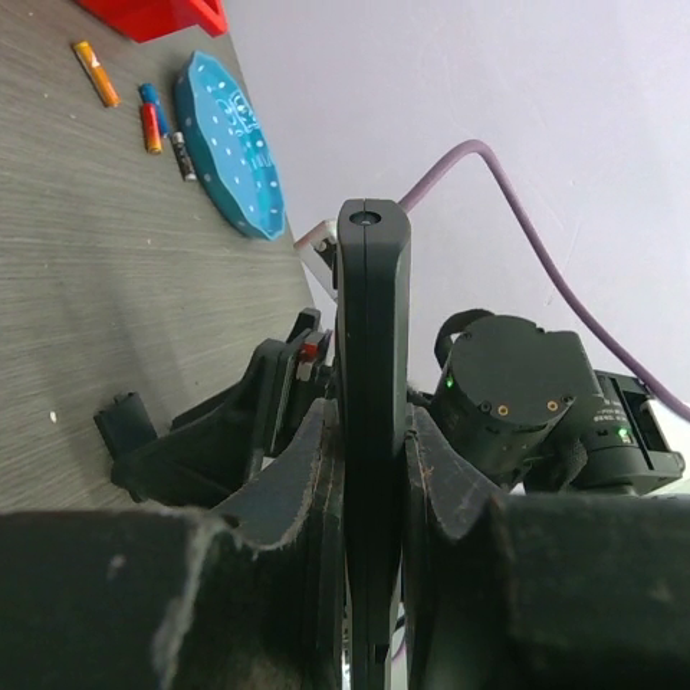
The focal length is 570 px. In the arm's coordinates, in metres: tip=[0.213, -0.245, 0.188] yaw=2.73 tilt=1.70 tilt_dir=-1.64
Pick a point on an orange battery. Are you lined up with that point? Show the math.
Orange battery: at (86, 56)
Going straight down, the gripper lands: left of the image
Error right in the image ≈ -0.143 m, after correcting for the viewing angle (in raw pixels, the point is right of the landing spot)
Error up in the image ≈ 0.313 m
Image right, in the arm's axes = (cos(yaw), sin(yaw)) = (cos(2.73), sin(2.73)) = (-0.916, 0.400)
Image up, in the arm's axes = (-sin(yaw), cos(yaw)) = (-0.400, -0.916)
Move = error right × image right + error up × image up = -0.143 × (-0.916, 0.400) + 0.313 × (-0.400, -0.916) = (0.006, -0.344) m
Goal = tip + move = (0.213, -0.245) + (0.006, -0.344) = (0.219, -0.589) m
Length of the move = √(0.006² + (-0.344)²) = 0.344 m
Lined up (within 0.02 m)? 0.344 ≥ 0.02, so no
